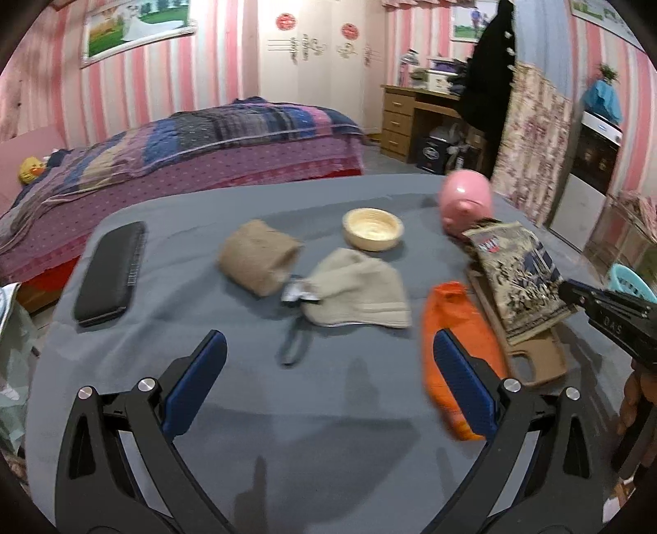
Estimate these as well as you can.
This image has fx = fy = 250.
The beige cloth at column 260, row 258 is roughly 6.5 centimeters across.
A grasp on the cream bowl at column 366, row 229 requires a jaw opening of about 6.5 centimeters.
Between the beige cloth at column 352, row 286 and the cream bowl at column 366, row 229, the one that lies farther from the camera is the cream bowl.
